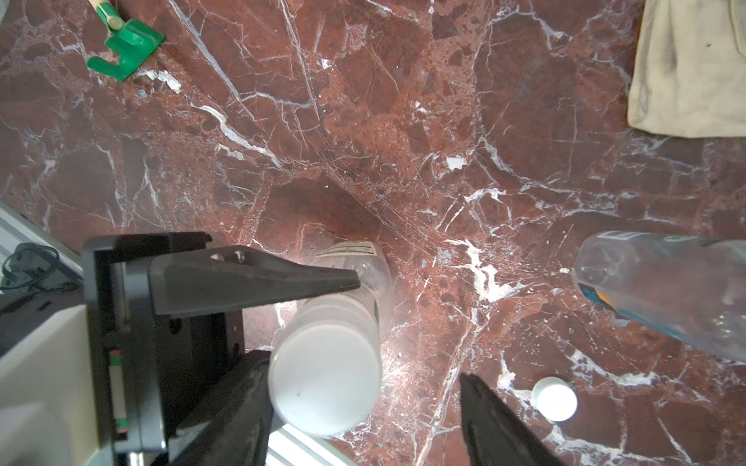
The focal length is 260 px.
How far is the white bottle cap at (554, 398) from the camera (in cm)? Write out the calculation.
Actual span ≈ 4.0 cm
Endpoints: (541, 413), (567, 384)
Apparent span = √((567 − 541)² + (413 − 384)²) = 39 px
Distance from the camera = focal length × actual span ÷ apparent span = 260 × 4.0 ÷ 39 = 26.7 cm
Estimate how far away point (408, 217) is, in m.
0.290
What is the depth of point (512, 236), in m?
0.282
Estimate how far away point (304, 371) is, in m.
0.088
